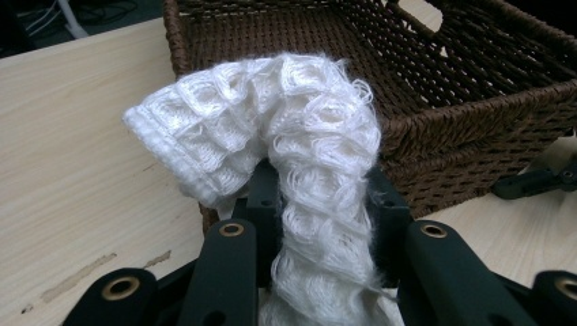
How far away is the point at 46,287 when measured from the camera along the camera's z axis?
0.616 feet

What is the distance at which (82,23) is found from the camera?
174.5cm

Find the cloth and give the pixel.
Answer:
(300, 136)

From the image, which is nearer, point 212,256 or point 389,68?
point 212,256

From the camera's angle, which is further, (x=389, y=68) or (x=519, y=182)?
(x=389, y=68)

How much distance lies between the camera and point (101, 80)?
0.330 meters

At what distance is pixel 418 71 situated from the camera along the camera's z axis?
1.086 ft

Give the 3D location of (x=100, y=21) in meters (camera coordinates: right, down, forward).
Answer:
(-1.158, -0.875, 1.798)

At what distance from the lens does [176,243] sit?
0.213m

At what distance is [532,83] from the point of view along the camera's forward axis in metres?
0.225

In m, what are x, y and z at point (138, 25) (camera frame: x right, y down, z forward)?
(-0.214, -0.197, 0.416)

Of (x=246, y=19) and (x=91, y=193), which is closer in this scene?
(x=91, y=193)

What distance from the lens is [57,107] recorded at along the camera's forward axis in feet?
0.971

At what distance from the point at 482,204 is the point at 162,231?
0.871 ft

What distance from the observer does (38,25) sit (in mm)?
1689

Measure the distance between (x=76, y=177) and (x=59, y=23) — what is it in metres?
2.119

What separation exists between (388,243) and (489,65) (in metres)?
0.259

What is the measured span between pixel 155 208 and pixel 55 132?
140 millimetres
